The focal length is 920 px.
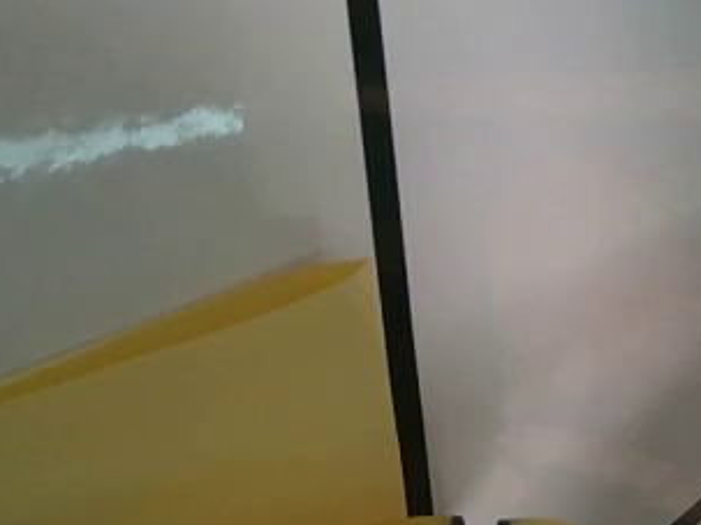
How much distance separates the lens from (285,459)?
3.26 inches

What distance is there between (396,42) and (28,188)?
0.124 feet

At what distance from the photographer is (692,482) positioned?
0.459 feet

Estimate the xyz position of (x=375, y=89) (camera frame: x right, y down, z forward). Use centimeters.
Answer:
(0.3, -1.7, 8.8)

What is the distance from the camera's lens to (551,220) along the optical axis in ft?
0.356

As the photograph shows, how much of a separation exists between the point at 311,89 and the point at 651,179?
59 millimetres

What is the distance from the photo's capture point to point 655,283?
126mm

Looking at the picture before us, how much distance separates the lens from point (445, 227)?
3.81 inches

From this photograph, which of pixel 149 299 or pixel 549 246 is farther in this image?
pixel 549 246

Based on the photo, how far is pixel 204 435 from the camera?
0.078 m

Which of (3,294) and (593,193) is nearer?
(3,294)

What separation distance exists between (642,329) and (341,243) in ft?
0.184

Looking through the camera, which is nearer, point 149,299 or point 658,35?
point 149,299

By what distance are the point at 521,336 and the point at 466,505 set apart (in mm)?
20

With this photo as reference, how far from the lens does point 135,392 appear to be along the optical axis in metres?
0.074

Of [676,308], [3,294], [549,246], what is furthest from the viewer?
[676,308]

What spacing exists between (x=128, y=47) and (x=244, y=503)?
39mm

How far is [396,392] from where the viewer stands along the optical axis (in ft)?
0.312

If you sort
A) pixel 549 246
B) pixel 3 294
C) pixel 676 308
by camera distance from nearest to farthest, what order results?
pixel 3 294
pixel 549 246
pixel 676 308

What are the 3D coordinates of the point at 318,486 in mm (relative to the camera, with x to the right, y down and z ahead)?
(-3, 20, 85)

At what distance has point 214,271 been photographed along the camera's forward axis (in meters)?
0.080

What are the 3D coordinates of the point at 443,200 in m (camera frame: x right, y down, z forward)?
(0.010, -0.007, 0.096)
